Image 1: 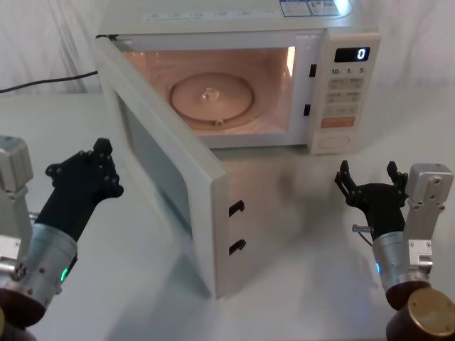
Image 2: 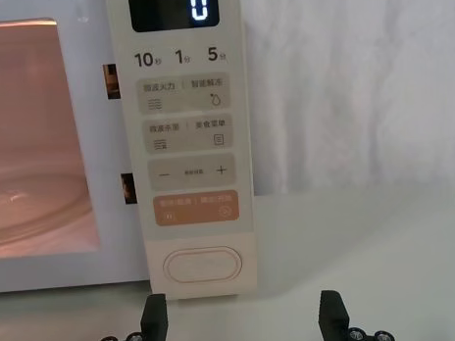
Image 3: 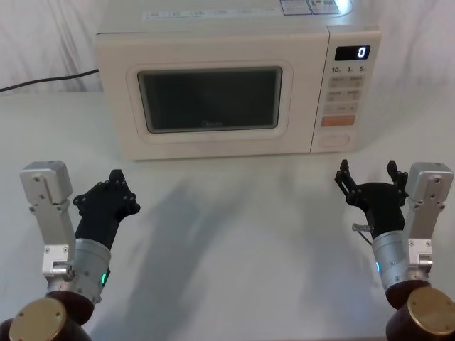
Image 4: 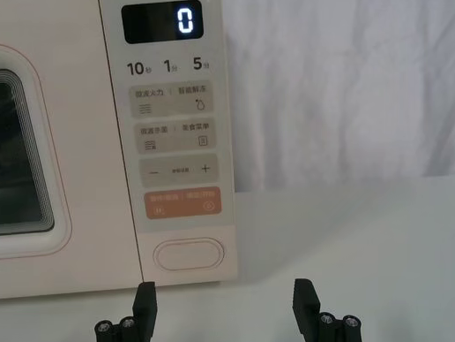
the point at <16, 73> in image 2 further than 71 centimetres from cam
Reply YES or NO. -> NO
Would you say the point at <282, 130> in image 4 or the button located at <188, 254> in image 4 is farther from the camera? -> The point at <282, 130> in image 4
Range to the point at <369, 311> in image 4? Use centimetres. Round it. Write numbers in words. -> Twenty-seven centimetres
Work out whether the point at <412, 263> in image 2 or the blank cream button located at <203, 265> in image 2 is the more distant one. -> The point at <412, 263> in image 2
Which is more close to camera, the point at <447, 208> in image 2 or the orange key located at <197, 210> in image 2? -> The orange key located at <197, 210> in image 2
